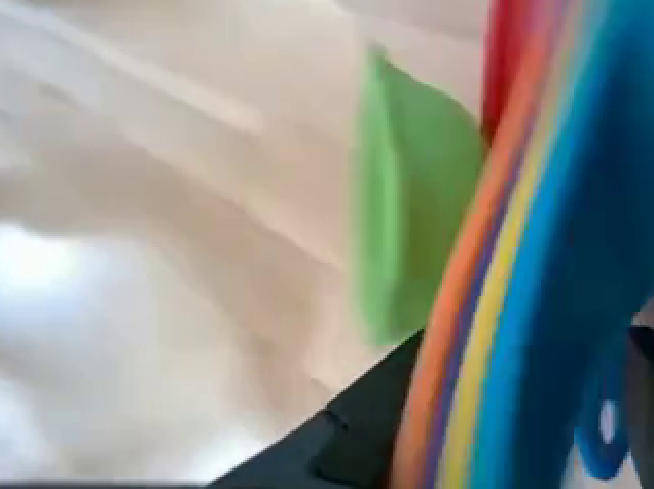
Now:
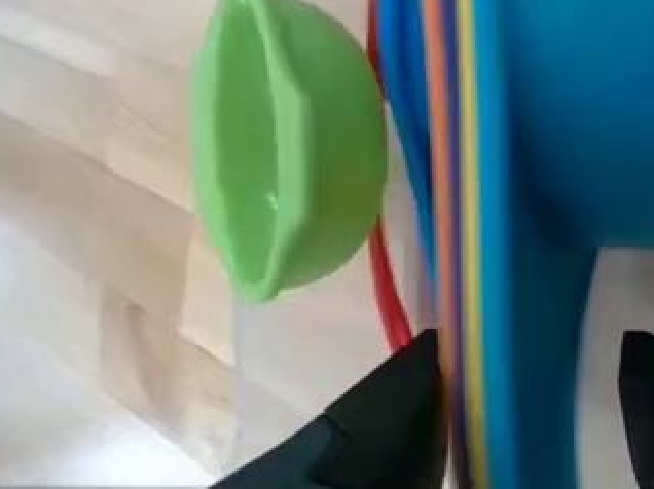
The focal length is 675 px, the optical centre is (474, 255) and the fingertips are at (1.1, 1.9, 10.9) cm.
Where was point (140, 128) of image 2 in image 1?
[284, 181]
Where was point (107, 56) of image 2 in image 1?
[258, 118]
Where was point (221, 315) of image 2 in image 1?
[351, 359]
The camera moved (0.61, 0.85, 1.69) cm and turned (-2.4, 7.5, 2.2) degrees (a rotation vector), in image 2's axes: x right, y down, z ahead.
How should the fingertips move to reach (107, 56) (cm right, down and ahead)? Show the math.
In image 1: (258, 118)
Lens distortion: small
Corrected for the turn = (258, 118) rotated by (2.4, -7.5, -2.2) degrees = (147, 91)
Shift in x = 147 − 107 = 40 px
Pixels from centre = 147 − 474 = -327 px
Depth = (focal length × move right − pixels from centre × move ahead) ÷ shift = (675 × 0.61 − (-327) × 1.69) ÷ 40 = (411.75 − (-552.63)) ÷ 40 = 964.38 ÷ 40 = 24.1 cm
Right of the camera = (x − centre x) × depth ÷ focal length = (107 − 474) × 24.1 ÷ 675 = -13.1 cm
Down from the camera = (y − centre y) × depth ÷ focal length = (56 − 255) × 24.1 ÷ 675 = -7.1 cm
From the fingertips = (right, down, depth) − fingertips = (-13.1, -7.1, 24.1) − (1.1, 1.9, 10.9) = (-14.2, -9.0, 13.2) cm
Between the fingers? no
